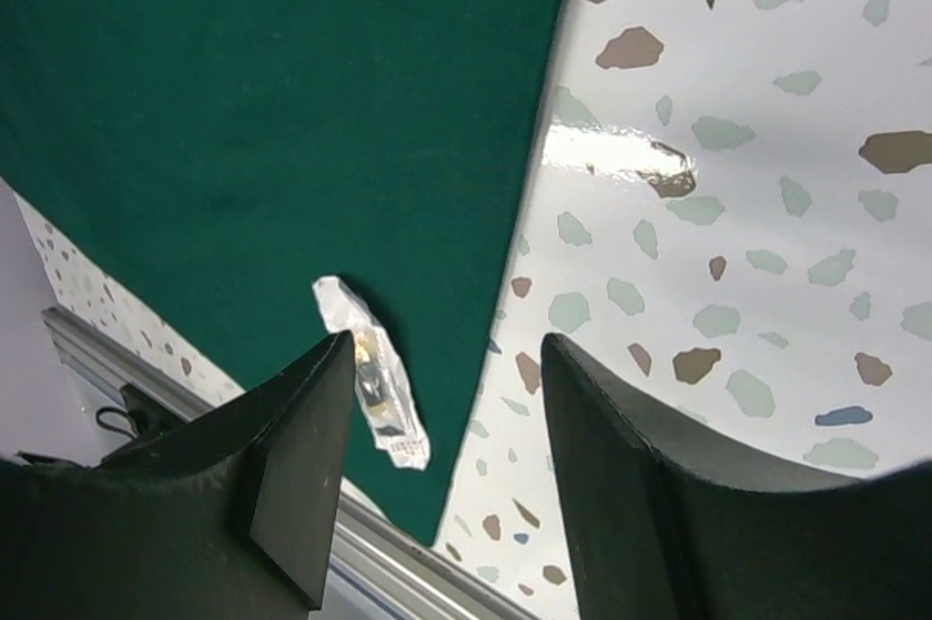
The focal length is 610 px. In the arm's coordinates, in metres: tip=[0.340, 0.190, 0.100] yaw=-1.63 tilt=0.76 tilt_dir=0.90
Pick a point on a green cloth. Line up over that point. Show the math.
Green cloth: at (254, 95)
Going straight down, the gripper lands at: (607, 233)
Offset right in the image ~ -0.188 m
Offset up in the image ~ 0.027 m
Image right, in the arm's axes = (cos(yaw), sin(yaw)) = (cos(-1.63), sin(-1.63)) = (-0.059, -0.998)
Image up, in the arm's axes = (-sin(yaw), cos(yaw)) = (0.998, -0.059)
Move = offset right * image right + offset up * image up = -0.188 * (-0.059, -0.998) + 0.027 * (0.998, -0.059) = (0.038, 0.186) m
New position = tip + move = (0.340, 0.190) + (0.038, 0.186) = (0.378, 0.376) m
Distance to move = sqrt(0.038**2 + 0.186**2) = 0.190 m
Lined up already (within 0.02 m)? 0.190 >= 0.02, so no
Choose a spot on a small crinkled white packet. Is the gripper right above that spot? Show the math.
Small crinkled white packet: at (384, 393)
Going straight down, the gripper lands at: (607, 233)
Offset right in the image ~ -0.111 m
Offset up in the image ~ -0.121 m
Image right, in the arm's axes = (cos(yaw), sin(yaw)) = (cos(-1.63), sin(-1.63)) = (-0.059, -0.998)
Image up, in the arm's axes = (-sin(yaw), cos(yaw)) = (0.998, -0.059)
Move = offset right * image right + offset up * image up = -0.111 * (-0.059, -0.998) + (-0.121) * (0.998, -0.059) = (-0.114, 0.118) m
New position = tip + move = (0.340, 0.190) + (-0.114, 0.118) = (0.226, 0.308) m
Distance to move = sqrt((-0.114)**2 + 0.118**2) = 0.164 m
Lined up (within 0.02 m)? 0.164 >= 0.02, so no
